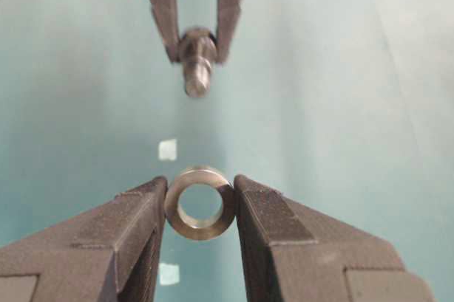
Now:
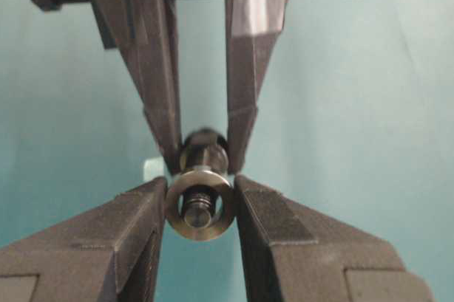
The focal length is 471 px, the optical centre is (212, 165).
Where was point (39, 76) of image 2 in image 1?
[67, 59]
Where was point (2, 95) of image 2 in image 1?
[36, 74]
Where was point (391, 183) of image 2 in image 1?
[364, 149]
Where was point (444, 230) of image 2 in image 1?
[408, 187]
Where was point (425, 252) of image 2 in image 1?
[392, 204]
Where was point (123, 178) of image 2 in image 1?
[139, 142]
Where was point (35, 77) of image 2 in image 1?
[63, 59]
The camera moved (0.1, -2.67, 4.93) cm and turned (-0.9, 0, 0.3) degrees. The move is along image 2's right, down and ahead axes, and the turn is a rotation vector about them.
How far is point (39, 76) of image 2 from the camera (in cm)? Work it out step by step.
Match in image 1: (67, 59)
Lens distortion: small
Corrected for the turn = (67, 59) rotated by (0.9, 0, -0.3) degrees = (66, 52)
Disparity in x = 66 - 39 = 27 px
Pixels from centre = 66 - 212 = -146 px
Depth = (focal length · move right - pixels from centre · move ahead) / disparity = (471 · 0.1 - (-146) · 4.93) / 27 = (47.1 - (-719.78)) / 27 = 766.88 / 27 = 28.4 cm
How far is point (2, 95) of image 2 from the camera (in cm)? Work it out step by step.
Match in image 1: (36, 74)
Lens distortion: small
Corrected for the turn = (36, 74) rotated by (0.9, 0, -0.3) degrees = (35, 67)
Disparity in x = 35 - 2 = 33 px
Pixels from centre = 35 - 212 = -177 px
Depth = (focal length · move right - pixels from centre · move ahead) / disparity = (471 · 0.1 - (-177) · 4.93) / 33 = (47.1 - (-872.61)) / 33 = 919.71 / 33 = 27.9 cm
